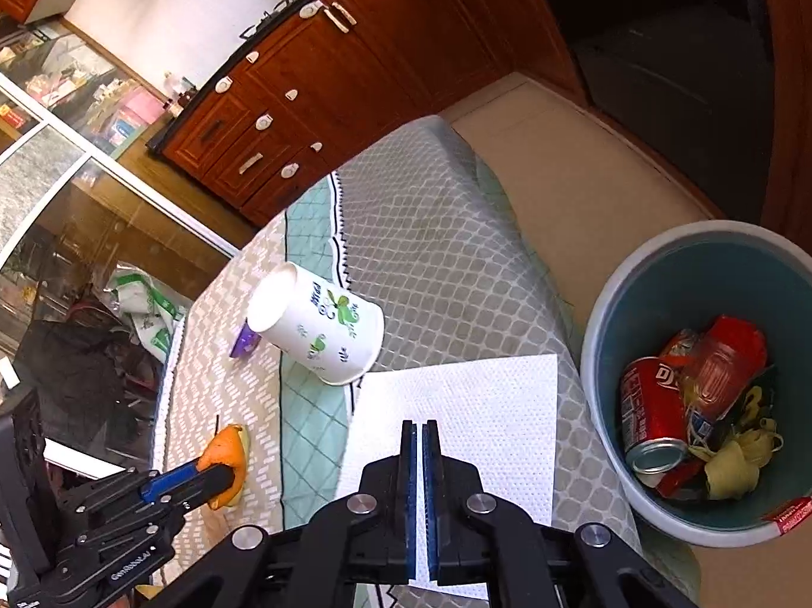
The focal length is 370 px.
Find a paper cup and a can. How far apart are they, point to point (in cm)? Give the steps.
Paper cup: pixel (325, 326), depth ≈ 23.3 cm
Can: pixel (652, 409), depth ≈ 25.1 cm
Offset across the image ≈ 26.0 cm
Depth offset = 25.1 - 23.3 = 1.8 cm
Distance = √(offset across the image² + depth offset²) = √(26.0² + 1.8²) = 26.1 cm
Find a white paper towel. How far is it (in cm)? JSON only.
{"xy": [494, 409], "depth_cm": 19.8}
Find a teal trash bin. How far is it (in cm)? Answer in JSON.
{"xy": [695, 273], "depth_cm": 24.7}
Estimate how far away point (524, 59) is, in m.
0.924
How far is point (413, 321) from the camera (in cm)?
26.0
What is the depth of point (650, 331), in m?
0.306
